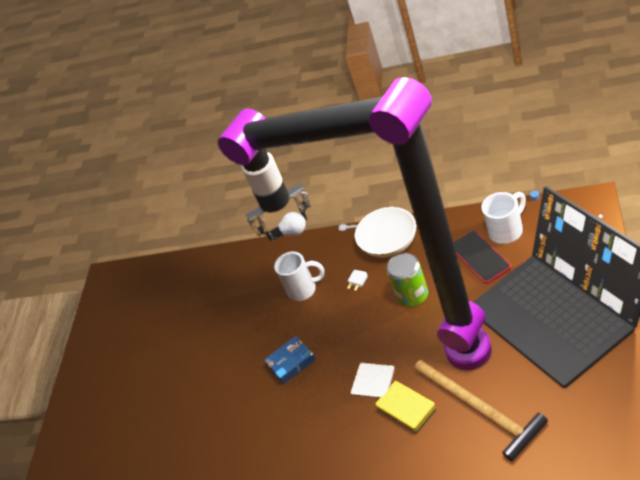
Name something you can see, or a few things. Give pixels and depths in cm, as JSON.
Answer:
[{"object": "bowl", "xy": [386, 232], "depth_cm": 231.9}, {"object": "tile", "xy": [372, 380], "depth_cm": 202.7}]

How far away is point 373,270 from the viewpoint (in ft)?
7.393

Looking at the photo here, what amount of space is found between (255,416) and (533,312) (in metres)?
0.651

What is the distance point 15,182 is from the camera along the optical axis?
4.079 metres

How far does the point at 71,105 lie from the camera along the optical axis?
437.1 cm

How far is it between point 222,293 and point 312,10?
7.614ft

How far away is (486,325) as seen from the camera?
80.54 inches

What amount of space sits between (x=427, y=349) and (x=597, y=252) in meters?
0.418

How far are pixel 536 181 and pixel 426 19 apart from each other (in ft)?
2.923

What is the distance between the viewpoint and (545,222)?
2.053 metres

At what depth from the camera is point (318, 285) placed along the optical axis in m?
2.272

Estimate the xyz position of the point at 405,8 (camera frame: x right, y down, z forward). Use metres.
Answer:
(0.319, -0.863, 3.472)

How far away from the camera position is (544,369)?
1918 mm

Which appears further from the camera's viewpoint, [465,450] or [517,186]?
[517,186]

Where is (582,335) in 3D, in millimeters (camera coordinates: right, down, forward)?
(548, 199, 1945)

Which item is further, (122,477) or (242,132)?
(122,477)

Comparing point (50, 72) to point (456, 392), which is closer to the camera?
point (456, 392)

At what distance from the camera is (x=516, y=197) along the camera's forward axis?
2.175 m
